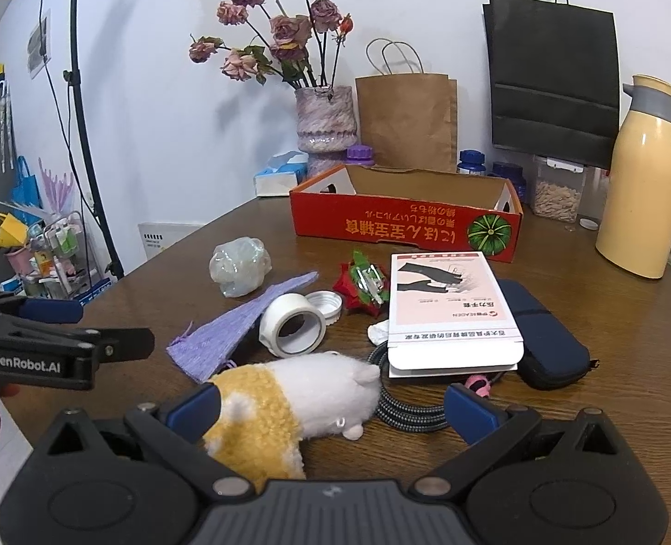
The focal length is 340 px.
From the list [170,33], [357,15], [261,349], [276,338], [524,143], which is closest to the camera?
[276,338]

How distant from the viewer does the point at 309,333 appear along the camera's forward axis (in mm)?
291

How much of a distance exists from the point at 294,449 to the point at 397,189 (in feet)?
1.88

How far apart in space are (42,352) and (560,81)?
0.74 m

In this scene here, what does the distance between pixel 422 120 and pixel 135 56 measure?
1.03 metres

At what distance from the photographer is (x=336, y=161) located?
722 mm

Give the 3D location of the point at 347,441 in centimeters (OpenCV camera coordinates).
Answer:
(0.8, 11.1, 20.7)

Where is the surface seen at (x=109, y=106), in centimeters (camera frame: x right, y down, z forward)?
(-88.4, -68.5, 102.8)

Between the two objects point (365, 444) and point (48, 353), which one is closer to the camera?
point (48, 353)

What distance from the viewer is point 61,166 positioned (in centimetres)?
133.9

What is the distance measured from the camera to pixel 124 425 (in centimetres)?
7.1

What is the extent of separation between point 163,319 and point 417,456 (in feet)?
0.98

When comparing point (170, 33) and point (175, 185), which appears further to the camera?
point (175, 185)

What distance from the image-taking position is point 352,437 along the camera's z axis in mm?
203

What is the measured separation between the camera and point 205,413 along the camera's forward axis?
0.10 meters

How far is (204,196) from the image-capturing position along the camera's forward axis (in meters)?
1.05

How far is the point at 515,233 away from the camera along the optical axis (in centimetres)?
39.4

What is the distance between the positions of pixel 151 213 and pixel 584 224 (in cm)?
137.6

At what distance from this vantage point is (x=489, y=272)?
0.29 meters

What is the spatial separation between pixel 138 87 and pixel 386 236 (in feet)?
3.59

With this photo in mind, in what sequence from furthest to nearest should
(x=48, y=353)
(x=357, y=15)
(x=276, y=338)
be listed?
(x=357, y=15) → (x=276, y=338) → (x=48, y=353)

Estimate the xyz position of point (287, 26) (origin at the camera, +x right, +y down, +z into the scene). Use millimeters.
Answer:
(-84, -450, 502)

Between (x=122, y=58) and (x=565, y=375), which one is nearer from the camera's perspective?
(x=565, y=375)
